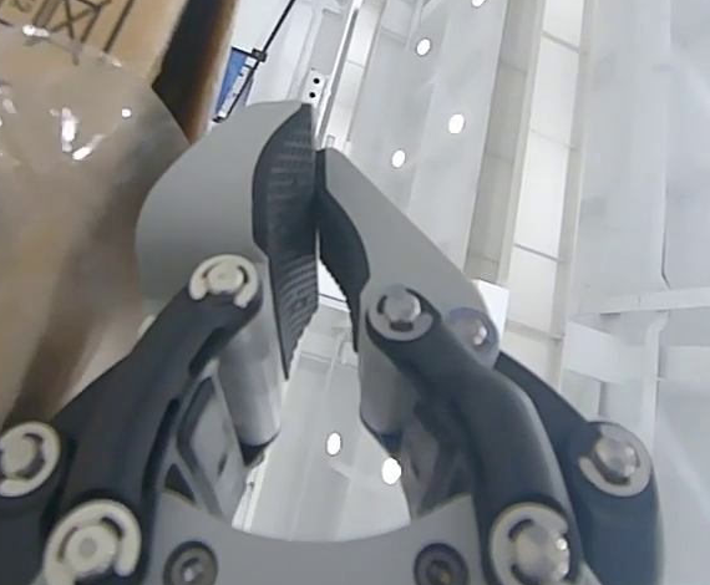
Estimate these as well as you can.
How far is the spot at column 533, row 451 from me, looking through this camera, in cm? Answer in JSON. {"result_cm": 7.6}
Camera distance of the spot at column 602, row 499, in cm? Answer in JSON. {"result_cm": 7.6}
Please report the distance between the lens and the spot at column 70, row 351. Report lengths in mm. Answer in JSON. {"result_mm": 100}
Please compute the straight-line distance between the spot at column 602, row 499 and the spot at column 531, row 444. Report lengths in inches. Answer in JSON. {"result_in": 0.4}
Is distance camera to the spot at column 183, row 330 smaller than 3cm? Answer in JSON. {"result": false}
